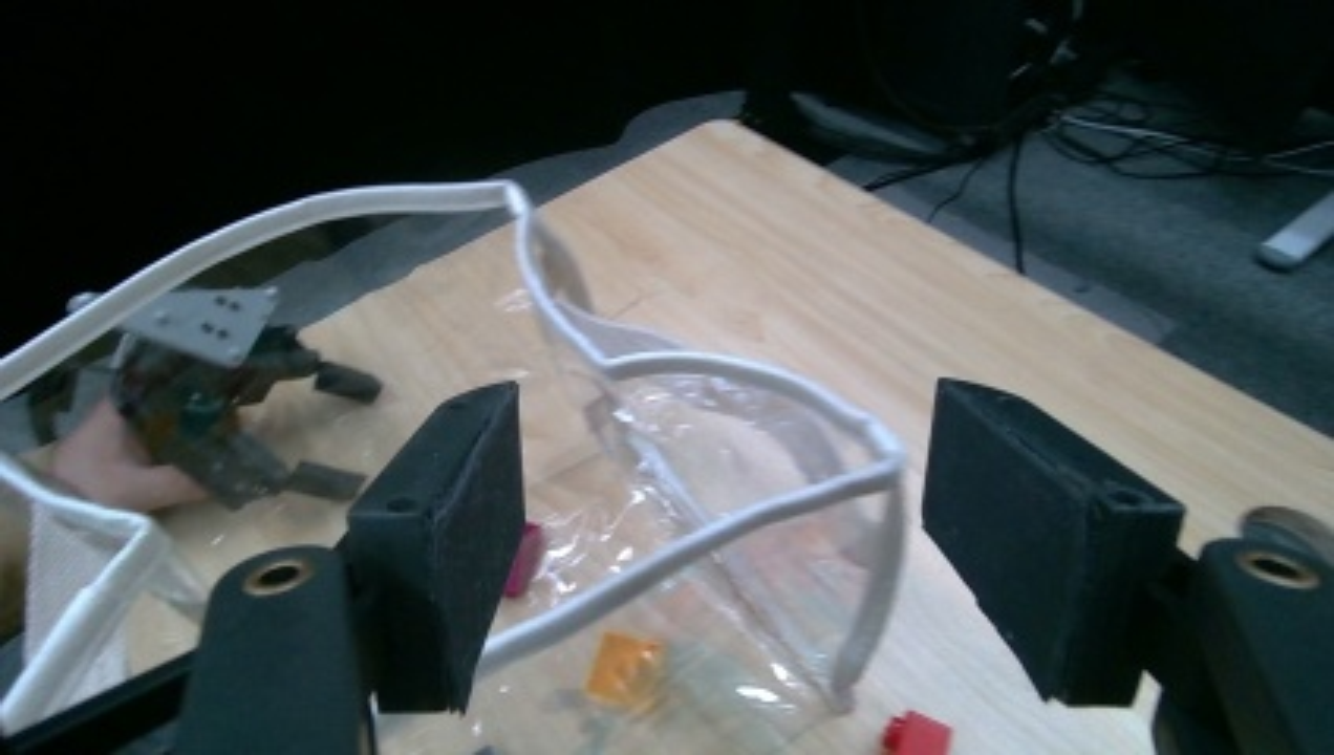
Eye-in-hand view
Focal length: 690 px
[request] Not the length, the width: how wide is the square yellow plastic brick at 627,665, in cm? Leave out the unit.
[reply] 3.1
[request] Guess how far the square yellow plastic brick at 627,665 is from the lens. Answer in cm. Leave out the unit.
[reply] 32.2
